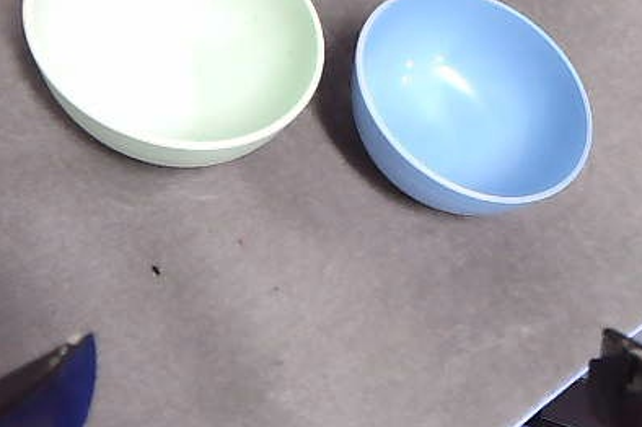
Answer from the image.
The gap from the gripper tips to the blue bowl near (473, 96) is around thirty-four centimetres.
In the pointing direction, the distance still to close between the jaws and the pale green bowl near (173, 38) is twenty-nine centimetres.
In the plane normal to the approach direction, the tool must move to align with the pale green bowl near (173, 38) by nine centimetres left and two centimetres up.
